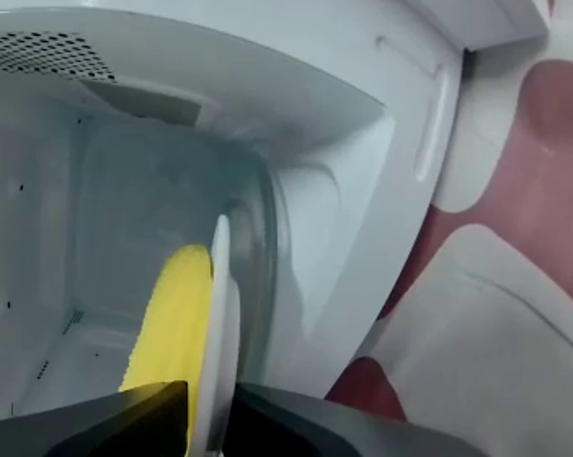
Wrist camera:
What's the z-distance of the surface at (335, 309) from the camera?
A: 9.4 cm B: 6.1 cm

A

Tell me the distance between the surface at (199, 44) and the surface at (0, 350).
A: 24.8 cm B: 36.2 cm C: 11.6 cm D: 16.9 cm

A

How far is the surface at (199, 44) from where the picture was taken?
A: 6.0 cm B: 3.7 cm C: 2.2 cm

A

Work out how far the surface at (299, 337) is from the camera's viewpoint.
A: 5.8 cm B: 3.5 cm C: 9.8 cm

C

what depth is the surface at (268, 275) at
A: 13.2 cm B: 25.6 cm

A

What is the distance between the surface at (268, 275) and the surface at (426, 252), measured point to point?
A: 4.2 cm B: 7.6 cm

B

